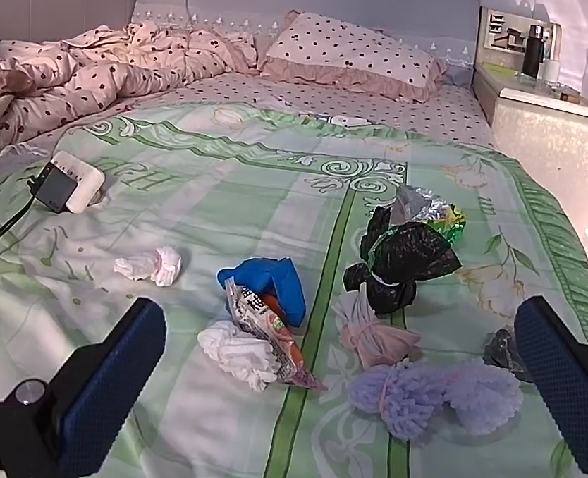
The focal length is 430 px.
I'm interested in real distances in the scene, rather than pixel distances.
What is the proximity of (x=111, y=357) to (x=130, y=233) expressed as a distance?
50.4cm

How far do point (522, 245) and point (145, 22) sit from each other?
1.94 meters

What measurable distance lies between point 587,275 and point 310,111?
107.9cm

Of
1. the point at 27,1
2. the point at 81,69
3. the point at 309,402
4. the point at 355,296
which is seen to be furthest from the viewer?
the point at 27,1

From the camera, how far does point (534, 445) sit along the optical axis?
0.924 ft

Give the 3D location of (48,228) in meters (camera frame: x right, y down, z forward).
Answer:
(-0.340, -0.004, 0.530)

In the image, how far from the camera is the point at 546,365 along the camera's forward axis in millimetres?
89

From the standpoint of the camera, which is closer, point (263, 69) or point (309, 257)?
point (309, 257)

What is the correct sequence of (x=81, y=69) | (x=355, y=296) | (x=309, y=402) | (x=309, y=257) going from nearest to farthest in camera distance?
1. (x=309, y=402)
2. (x=355, y=296)
3. (x=309, y=257)
4. (x=81, y=69)

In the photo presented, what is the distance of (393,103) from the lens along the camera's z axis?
157.4cm

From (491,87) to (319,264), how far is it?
51.35 inches

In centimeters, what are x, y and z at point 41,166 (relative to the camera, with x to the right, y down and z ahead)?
(-50.5, -12.3, 74.6)

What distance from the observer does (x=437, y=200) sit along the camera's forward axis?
528 mm

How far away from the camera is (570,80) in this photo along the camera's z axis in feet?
6.74

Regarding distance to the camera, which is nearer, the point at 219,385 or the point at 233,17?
the point at 219,385

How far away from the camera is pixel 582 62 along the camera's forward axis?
1.98 metres

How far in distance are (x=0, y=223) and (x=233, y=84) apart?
1.21 metres

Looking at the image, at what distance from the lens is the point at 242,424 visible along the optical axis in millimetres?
313

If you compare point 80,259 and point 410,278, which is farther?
point 80,259

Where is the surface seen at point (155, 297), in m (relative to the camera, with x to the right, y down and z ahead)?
(-0.154, 0.067, 0.462)

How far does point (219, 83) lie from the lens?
1.60 metres

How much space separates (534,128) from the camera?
125.3 centimetres

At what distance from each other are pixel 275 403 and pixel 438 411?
13.3 cm
